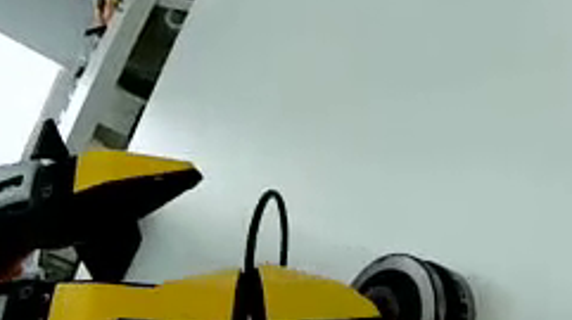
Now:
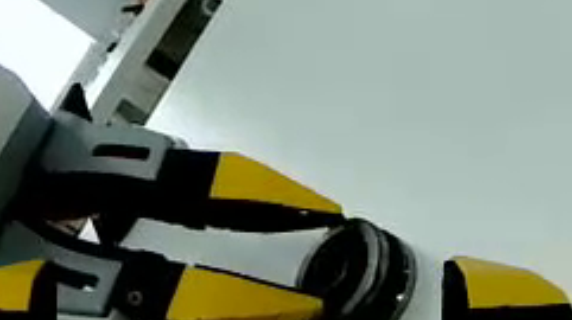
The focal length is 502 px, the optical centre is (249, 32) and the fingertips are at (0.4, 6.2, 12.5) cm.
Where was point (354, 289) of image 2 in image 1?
out of view
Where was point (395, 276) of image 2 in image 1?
[454, 306]
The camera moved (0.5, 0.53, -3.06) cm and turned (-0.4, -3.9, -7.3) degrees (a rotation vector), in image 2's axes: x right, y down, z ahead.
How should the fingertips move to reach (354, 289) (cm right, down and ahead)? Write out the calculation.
In image 1: out of view, so can't triangulate
Depth by eye ≈ 13.8 cm
Right of the camera ≈ 3.2 cm
Down from the camera ≈ 7.9 cm
Offset = (right, down, depth) - fingertips = (3.2, 7.9, 13.8) - (0.4, 6.2, 12.5) = (2.8, 1.7, 1.3) cm
Between the fingers? maybe
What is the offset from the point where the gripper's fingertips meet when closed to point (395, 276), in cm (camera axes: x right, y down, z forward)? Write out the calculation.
In image 1: (454, 306)
Lens distortion: too large to triangulate
Depth by eye ≈ 13.9 cm
Right of the camera ≈ 4.6 cm
Down from the camera ≈ 7.6 cm
Offset = (right, down, depth) - fingertips = (4.6, 7.6, 13.9) - (0.4, 6.2, 12.5) = (4.2, 1.4, 1.4) cm
Between the fingers? maybe
